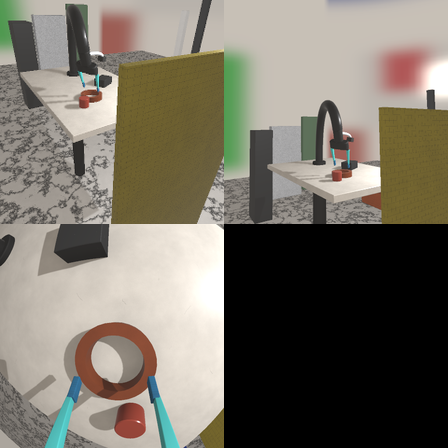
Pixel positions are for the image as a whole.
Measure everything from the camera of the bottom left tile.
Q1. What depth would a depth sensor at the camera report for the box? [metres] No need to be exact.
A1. 0.12

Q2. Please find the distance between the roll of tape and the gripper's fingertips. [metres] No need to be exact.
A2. 0.05

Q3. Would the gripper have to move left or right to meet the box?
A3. left

